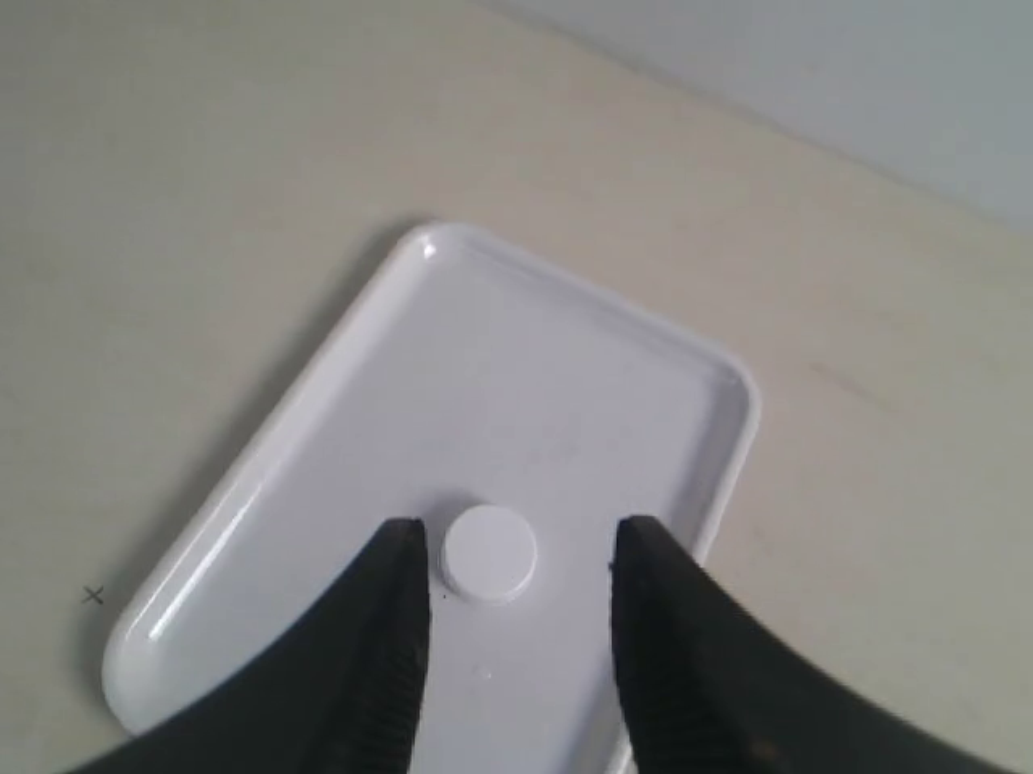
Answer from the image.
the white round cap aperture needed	4 cm
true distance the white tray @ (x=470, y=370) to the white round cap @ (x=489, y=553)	9 cm
